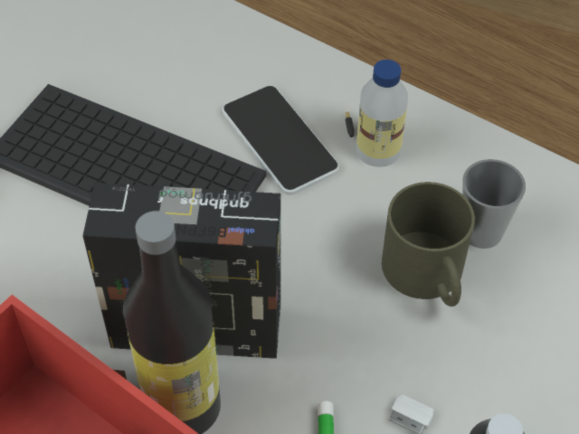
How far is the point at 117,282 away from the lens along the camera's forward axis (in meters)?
1.024

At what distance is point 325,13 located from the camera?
8.119 feet

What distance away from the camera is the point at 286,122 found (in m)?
1.303

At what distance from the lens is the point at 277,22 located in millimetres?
1419

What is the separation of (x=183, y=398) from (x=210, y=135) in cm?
40.2

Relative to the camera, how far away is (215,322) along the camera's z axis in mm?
1070

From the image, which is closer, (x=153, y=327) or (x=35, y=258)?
(x=153, y=327)

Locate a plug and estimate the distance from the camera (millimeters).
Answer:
(411, 414), 1074 millimeters

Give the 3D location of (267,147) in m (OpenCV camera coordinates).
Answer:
(-0.026, -0.081, 1.280)

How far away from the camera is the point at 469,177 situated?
1.169 meters

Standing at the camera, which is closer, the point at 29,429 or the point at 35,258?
the point at 29,429

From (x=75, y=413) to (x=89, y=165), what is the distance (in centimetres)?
30.8

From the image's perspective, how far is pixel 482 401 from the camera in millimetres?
1093

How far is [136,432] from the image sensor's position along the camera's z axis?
3.391 feet

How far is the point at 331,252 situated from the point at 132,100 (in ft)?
1.076

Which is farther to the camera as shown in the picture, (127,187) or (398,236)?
(398,236)

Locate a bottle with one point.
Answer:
[382,116]

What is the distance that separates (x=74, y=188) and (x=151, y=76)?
0.665ft

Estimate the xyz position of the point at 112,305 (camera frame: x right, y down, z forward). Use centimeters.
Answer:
(-17.1, 8.6, 105.7)
